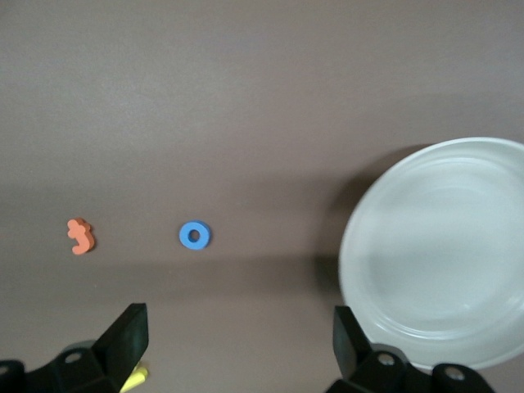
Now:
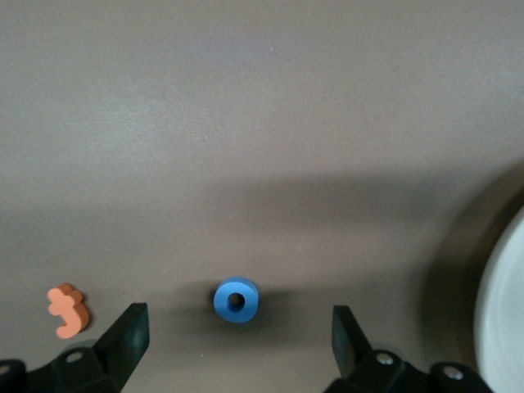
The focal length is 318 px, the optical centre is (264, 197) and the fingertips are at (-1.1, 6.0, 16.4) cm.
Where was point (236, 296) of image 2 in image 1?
[195, 232]
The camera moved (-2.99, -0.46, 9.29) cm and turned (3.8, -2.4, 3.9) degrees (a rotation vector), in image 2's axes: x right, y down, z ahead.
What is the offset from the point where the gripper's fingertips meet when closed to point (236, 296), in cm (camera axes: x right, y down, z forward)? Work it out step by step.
Match in image 1: (195, 232)
Lens distortion: small
With the camera's turn undone = (195, 232) rotated by (-3.8, 2.4, -3.9) degrees = (211, 257)
Disparity in y = 257 - 296 = -39 px
Pixels from centre = 257 - 197 = 60 px
Depth = (focal length × move down - pixels from centre × move ahead) / disparity = (318 × (-0.46) - 60 × 9.29) / (-39) = (-146.28 - 557.4) / (-39) = -703.68 / (-39) = 18.0 cm
Right of the camera = (x - centre x) × depth / focal length = (236 - 264) × 18.0 / 318 = -1.6 cm
Down from the camera = (y - centre y) × depth / focal length = (296 - 197) × 18.0 / 318 = 5.6 cm
Offset = (right, down, depth) - fingertips = (-1.6, 5.6, 18.0) - (-1.1, 6.0, 16.4) = (-0.5, -0.4, 1.6) cm
Between the fingers? no
